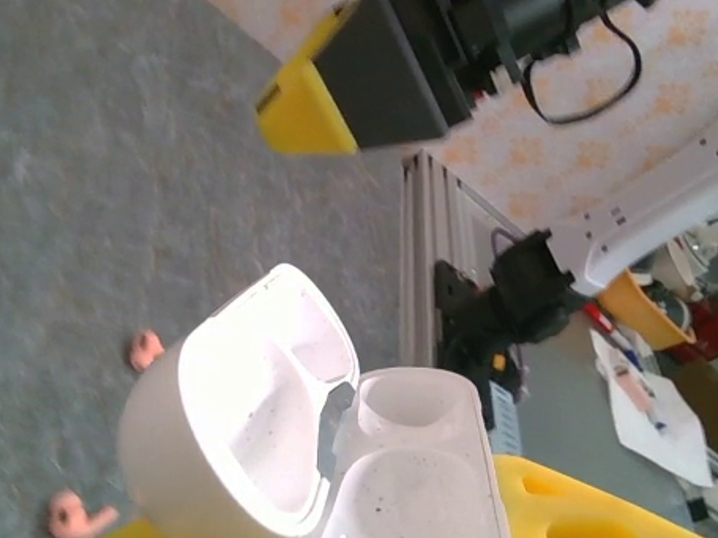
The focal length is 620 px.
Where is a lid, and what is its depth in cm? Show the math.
Pixel: (221, 426)
Edges: (183, 341), (320, 514)
Apparent size = √((320 − 183)² + (514 − 341)²) = 221 px
True size ≈ 2.1 cm
Distance from the camera = focal length × true size / apparent size = 620 × 2.1 / 221 = 5.9 cm
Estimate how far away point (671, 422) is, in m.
0.93
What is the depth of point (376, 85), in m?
0.22
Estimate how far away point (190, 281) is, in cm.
43.8
